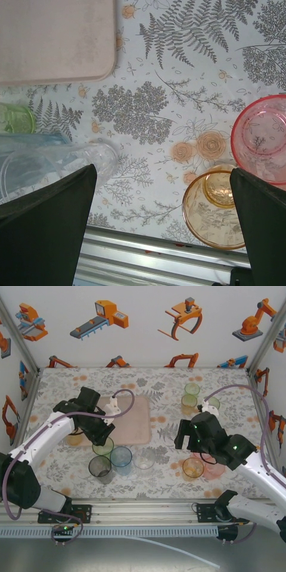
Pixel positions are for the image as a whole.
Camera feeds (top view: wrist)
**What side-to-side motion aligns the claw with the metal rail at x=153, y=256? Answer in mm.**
18 mm to the left

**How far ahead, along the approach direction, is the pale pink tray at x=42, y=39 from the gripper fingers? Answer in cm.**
approximately 28.0 cm

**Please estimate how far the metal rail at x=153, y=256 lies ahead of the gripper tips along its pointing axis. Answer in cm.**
approximately 1.7 cm

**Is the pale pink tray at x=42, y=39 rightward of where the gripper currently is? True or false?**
false

